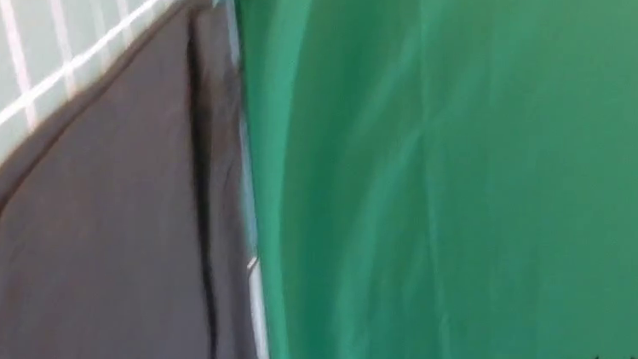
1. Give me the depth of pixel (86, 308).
That's 36.7 centimeters.
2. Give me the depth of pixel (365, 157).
That's 67.3 centimeters.
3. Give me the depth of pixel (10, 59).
That's 30.5 centimeters.
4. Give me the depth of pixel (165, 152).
That's 45.6 centimeters.
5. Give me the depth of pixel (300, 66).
That's 63.8 centimeters.
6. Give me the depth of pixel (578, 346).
That's 71.0 centimeters.
